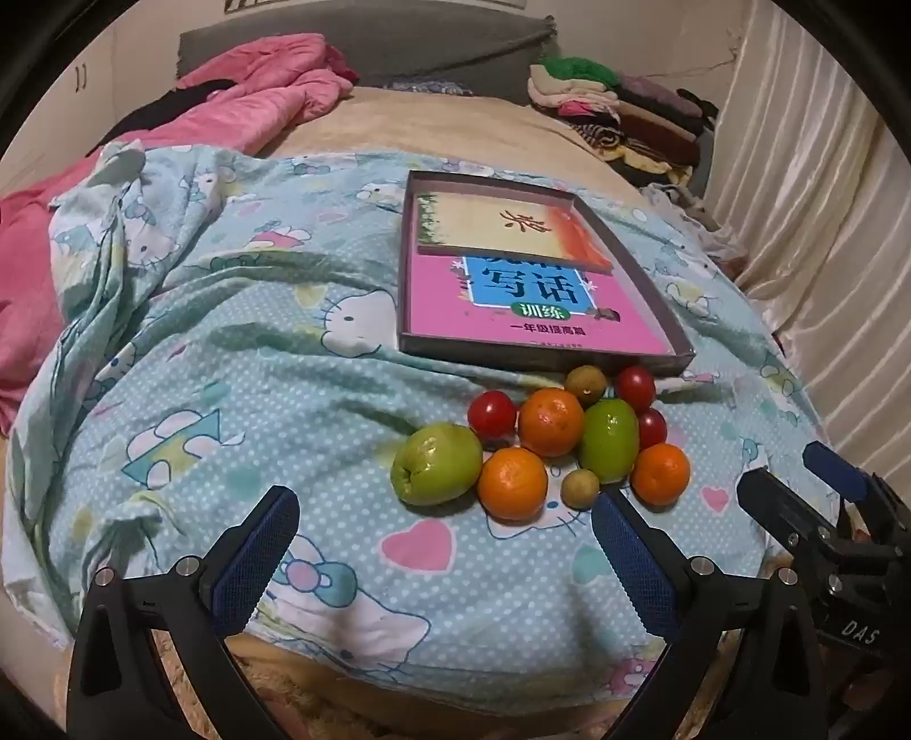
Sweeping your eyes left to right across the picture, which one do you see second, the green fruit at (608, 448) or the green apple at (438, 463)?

the green fruit

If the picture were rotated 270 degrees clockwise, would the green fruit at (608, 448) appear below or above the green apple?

above

